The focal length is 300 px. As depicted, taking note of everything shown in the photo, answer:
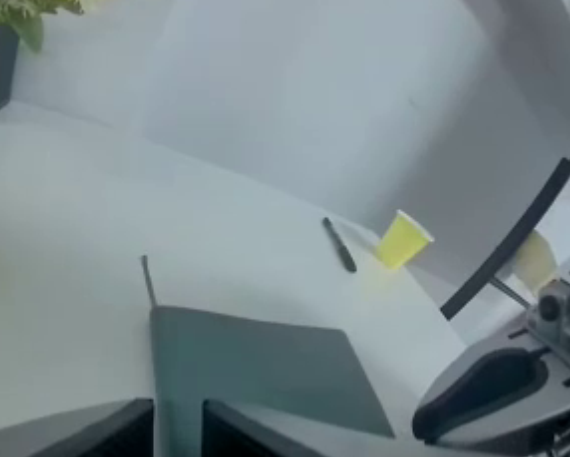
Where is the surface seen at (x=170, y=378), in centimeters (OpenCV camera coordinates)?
(-5.1, 7.2, 12.5)

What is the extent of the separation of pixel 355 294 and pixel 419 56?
2.072 feet

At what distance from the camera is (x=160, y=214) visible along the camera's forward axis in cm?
24.8

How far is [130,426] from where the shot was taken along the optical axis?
0.074 meters

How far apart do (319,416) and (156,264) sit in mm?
144

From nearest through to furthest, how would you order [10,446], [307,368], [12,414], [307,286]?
1. [10,446]
2. [12,414]
3. [307,368]
4. [307,286]

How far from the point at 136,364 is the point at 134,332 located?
0.020 meters

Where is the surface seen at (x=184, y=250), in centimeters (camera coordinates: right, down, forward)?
(-7.8, 1.7, 22.6)

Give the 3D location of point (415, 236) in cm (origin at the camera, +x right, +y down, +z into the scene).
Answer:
(21.0, 1.0, 50.0)

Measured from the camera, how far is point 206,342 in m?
0.155

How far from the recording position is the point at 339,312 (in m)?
0.293

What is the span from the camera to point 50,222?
160 millimetres

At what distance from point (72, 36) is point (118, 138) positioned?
5.72 inches

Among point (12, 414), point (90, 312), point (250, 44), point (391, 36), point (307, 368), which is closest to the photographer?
point (12, 414)

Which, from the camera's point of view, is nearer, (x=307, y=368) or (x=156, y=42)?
(x=307, y=368)

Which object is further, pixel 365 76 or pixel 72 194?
pixel 365 76

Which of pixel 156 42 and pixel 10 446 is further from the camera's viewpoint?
pixel 156 42

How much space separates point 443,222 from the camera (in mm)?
1066

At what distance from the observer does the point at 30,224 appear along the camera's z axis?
0.482ft

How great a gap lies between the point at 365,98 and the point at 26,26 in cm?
67.4

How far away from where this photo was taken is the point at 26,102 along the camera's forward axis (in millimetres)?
284

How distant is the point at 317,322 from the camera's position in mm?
255

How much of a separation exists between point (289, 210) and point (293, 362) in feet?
0.967
